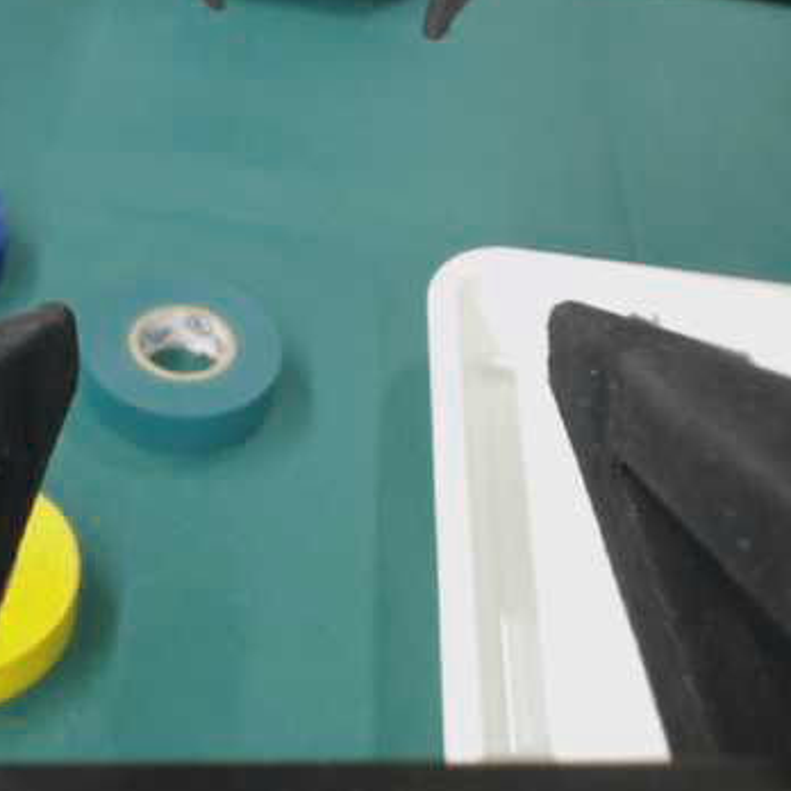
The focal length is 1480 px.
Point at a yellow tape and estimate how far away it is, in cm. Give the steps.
Position in the image: (28, 642)
Opposite edges: (9, 699), (68, 524)
Apparent size = √((68 − 9)² + (699 − 524)²) = 185 px
Physical size ≈ 5.2 cm
Distance = focal length × physical size / apparent size = 1480 × 5.2 / 185 = 41.6 cm
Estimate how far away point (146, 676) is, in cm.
42.8
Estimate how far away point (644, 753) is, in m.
0.436
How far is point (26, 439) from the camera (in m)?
0.141
